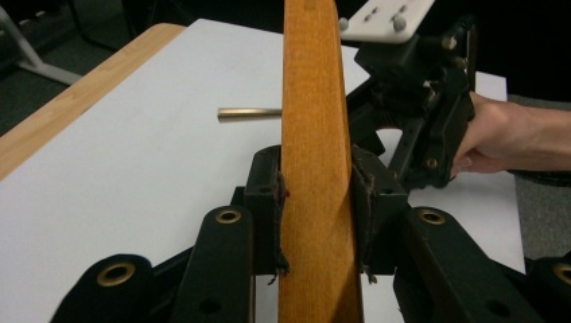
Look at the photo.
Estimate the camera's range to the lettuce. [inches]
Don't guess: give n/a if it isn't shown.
n/a
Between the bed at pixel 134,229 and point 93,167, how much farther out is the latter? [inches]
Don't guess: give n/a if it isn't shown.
n/a
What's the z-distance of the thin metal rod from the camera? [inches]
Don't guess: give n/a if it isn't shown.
8.8
